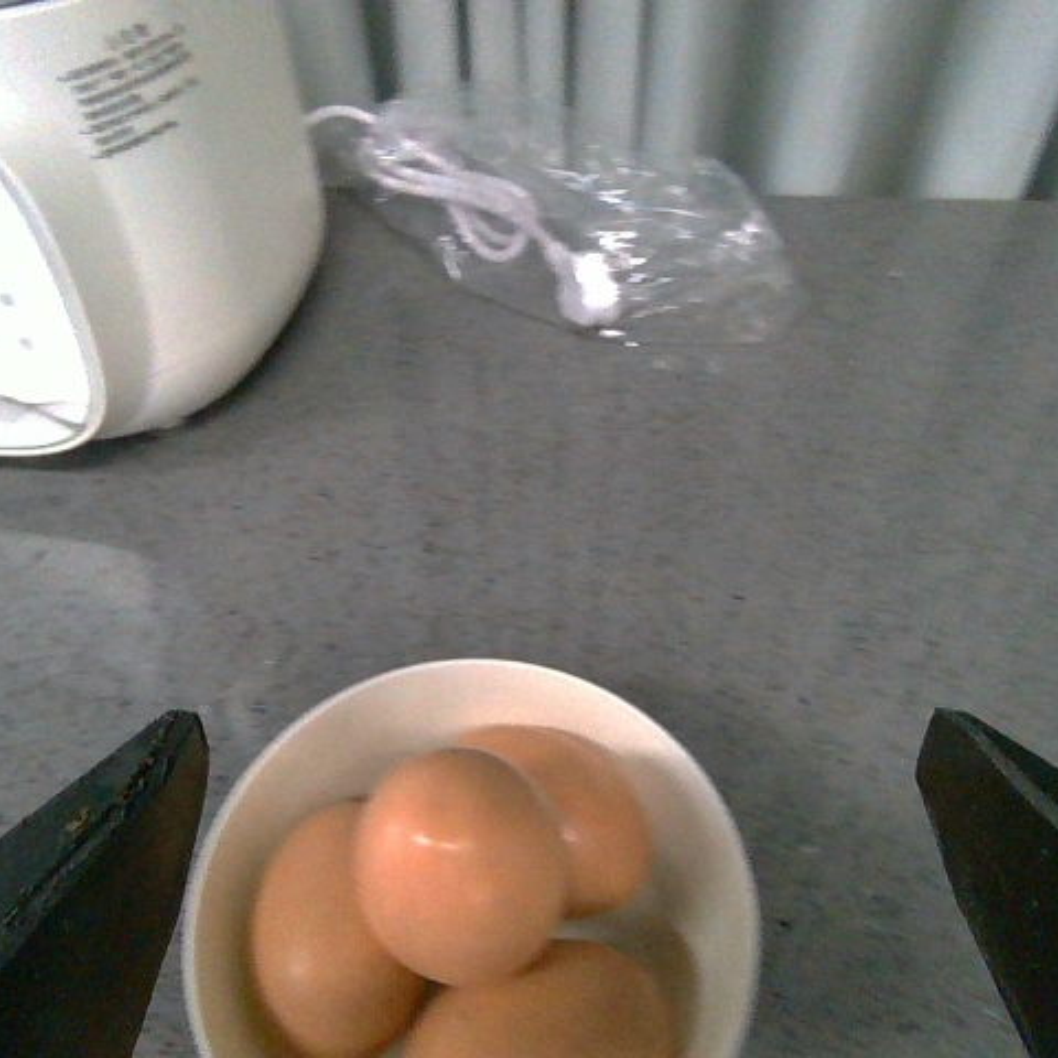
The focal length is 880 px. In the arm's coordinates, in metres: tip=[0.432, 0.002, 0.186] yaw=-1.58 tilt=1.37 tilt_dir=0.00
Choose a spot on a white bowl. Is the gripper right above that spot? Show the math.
White bowl: at (693, 920)
Where the gripper would land: (555, 1039)
Offset right in the image ≈ 0.032 m
Offset up in the image ≈ 0.028 m
Image right, in the arm's axes = (cos(yaw), sin(yaw)) = (cos(-1.58), sin(-1.58)) = (-0.009, -1.000)
Image up, in the arm's axes = (-sin(yaw), cos(yaw)) = (1.000, -0.009)
Move = offset right · image right + offset up · image up = 0.032 · (-0.009, -1.000) + 0.028 · (1.000, -0.009) = (0.028, -0.032) m
Target = tip + move = (0.432, 0.002) + (0.028, -0.032) = (0.460, -0.030) m
Length of the move = √(0.028² + (-0.032)²) = 0.043 m
Lined up (within 0.02 m)? 0.043 ≥ 0.02, so no
